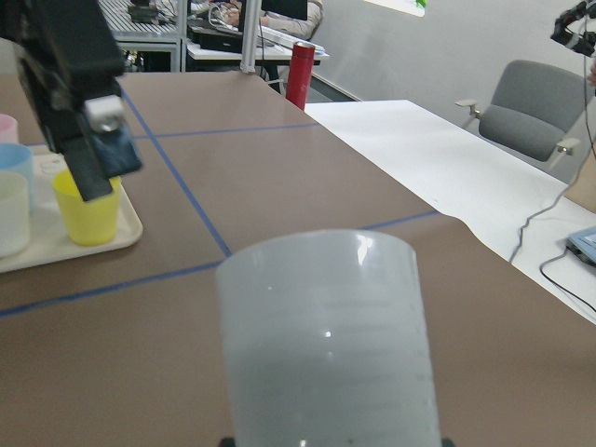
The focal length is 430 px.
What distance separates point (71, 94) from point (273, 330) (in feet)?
0.530

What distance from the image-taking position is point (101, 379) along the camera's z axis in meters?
0.404

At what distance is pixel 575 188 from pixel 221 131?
3.038ft

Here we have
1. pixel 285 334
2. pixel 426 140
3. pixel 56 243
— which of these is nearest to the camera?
pixel 285 334

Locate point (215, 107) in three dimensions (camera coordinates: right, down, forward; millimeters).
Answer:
(-198, -272, 1022)

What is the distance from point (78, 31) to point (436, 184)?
1015mm

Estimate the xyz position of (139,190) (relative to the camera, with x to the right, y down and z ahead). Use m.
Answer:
(-0.252, -0.050, 0.680)

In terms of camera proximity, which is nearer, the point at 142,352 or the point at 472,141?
the point at 142,352

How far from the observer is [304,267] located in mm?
115

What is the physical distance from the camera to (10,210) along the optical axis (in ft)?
1.574

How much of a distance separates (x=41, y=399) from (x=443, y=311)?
45.2 centimetres

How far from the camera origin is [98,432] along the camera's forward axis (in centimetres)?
36.3

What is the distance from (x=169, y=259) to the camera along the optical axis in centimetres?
55.8

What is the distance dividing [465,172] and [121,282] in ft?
3.224

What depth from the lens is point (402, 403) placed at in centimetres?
11.4

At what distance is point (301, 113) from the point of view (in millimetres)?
1082

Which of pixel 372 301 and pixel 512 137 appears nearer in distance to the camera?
pixel 372 301

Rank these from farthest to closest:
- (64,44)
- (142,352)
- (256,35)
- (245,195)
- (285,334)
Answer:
(256,35), (245,195), (142,352), (64,44), (285,334)

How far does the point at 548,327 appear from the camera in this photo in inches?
22.08

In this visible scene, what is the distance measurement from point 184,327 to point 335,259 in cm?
39.2

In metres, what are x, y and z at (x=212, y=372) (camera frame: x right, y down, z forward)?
(-0.086, 0.149, 0.429)

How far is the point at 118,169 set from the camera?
0.223m

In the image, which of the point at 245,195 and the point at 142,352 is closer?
the point at 142,352
